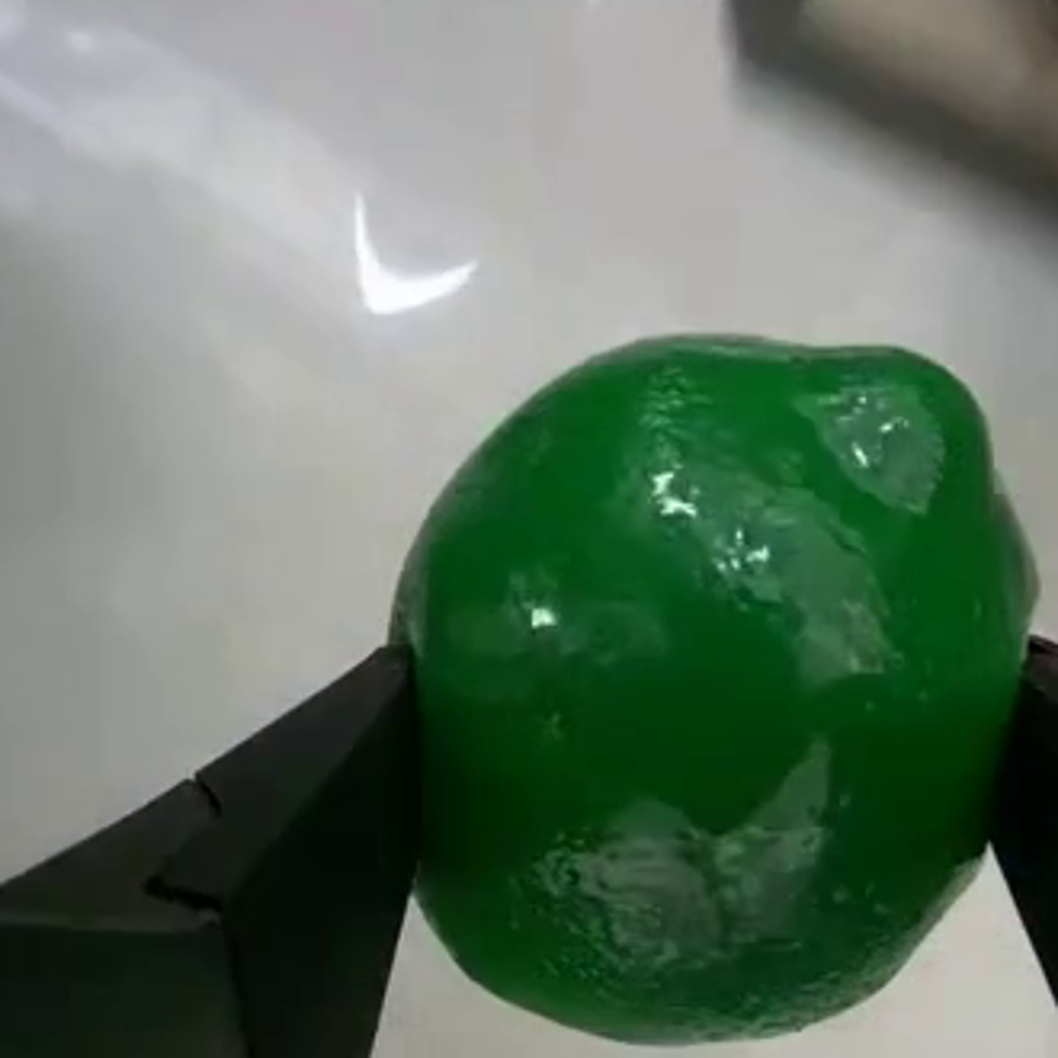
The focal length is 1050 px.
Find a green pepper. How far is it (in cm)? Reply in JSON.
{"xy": [716, 597], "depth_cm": 8.4}
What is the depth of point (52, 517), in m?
0.417
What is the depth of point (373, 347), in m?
0.350
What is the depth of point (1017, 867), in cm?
9.6
